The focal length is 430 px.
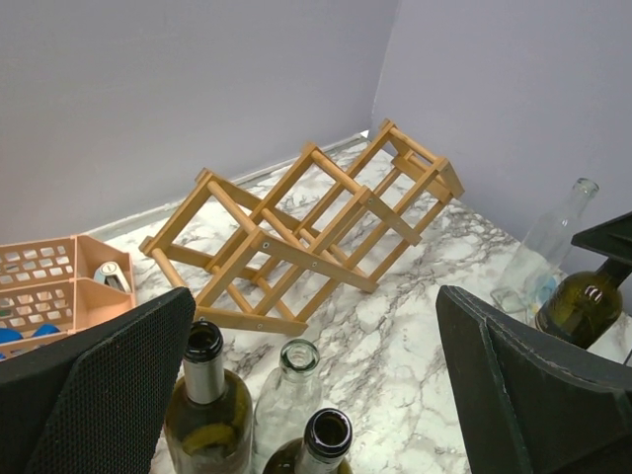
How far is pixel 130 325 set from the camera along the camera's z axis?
0.346ft

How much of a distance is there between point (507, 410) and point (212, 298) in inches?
15.67

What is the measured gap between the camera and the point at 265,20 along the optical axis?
0.723 meters

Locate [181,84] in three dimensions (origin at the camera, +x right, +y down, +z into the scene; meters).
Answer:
(-0.213, -0.242, 0.689)

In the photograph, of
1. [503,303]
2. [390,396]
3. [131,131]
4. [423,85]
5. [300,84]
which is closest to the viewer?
[390,396]

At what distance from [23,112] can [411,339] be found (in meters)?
0.621

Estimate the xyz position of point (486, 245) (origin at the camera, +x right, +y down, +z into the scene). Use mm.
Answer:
(343, 17, 843)

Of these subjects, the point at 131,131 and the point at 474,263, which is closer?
the point at 131,131

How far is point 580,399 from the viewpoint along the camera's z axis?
0.214ft

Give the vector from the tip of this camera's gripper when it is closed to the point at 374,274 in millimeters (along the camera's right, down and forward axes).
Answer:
(98, 41, 555)

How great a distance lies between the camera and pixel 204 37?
2.192ft

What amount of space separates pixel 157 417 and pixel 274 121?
813 mm

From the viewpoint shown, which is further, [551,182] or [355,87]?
[355,87]

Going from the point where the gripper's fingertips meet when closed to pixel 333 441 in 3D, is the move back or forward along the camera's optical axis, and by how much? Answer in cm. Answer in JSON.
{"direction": "forward", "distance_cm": 10.1}

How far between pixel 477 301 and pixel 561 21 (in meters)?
0.788

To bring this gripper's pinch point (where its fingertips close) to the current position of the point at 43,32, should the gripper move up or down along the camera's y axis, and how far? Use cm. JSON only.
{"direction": "up", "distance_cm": 26.7}

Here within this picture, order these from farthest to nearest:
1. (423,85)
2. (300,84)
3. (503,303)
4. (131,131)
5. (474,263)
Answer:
(423,85), (300,84), (474,263), (503,303), (131,131)

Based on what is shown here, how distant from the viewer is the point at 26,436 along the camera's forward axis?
0.226ft

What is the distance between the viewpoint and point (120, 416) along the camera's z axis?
0.099 meters

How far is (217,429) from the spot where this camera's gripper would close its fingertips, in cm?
23.9

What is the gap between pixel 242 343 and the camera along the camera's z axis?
0.615 meters

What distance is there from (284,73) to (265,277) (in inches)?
15.78

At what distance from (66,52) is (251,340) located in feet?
1.471

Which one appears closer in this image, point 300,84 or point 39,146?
point 39,146

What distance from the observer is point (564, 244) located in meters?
0.629

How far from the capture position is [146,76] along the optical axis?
2.109 ft

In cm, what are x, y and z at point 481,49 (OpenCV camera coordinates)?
(32.5, -36.8, 82.5)
